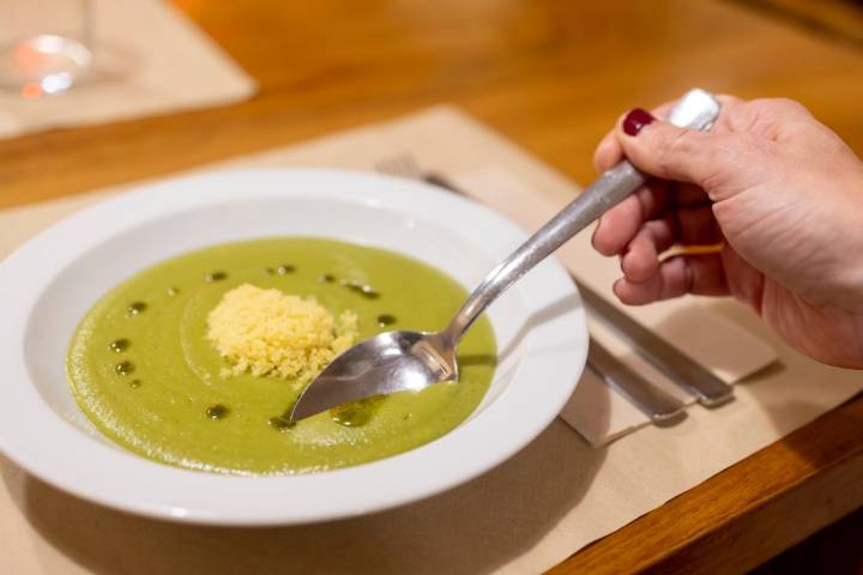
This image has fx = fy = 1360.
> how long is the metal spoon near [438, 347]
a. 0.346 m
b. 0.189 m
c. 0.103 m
b
